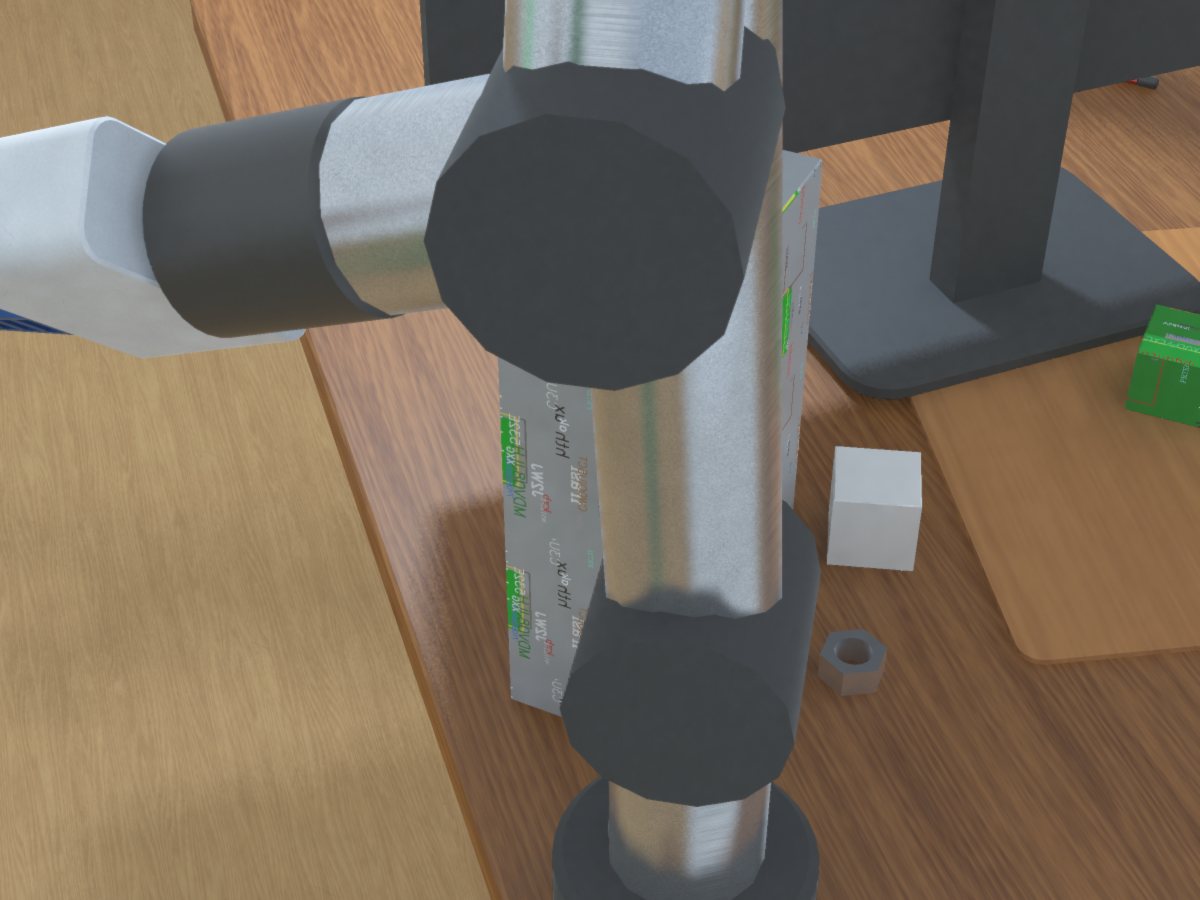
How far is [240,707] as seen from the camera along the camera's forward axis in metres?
1.99

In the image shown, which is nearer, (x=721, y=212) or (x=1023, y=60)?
(x=721, y=212)

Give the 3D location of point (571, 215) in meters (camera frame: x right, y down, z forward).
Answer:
(-0.007, -0.054, 0.442)

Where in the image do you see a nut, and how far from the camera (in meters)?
(853, 651), 0.838 meters

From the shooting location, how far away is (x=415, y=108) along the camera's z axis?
483mm

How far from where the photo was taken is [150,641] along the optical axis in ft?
6.77

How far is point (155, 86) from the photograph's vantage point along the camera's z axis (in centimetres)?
302.9

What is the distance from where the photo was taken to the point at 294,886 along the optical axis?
1810 millimetres

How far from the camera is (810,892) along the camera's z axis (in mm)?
704

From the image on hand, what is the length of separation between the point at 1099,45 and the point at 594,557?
443 millimetres

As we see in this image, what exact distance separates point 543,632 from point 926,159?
1.687ft

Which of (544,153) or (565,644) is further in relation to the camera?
(565,644)

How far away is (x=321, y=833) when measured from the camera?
186.0cm

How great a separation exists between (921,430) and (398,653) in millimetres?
1168

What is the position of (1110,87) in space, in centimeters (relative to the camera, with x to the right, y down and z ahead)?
(33.1, -23.5, 124.8)

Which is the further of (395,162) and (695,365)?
(695,365)

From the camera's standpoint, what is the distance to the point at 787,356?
818 millimetres

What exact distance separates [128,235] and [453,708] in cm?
35.0
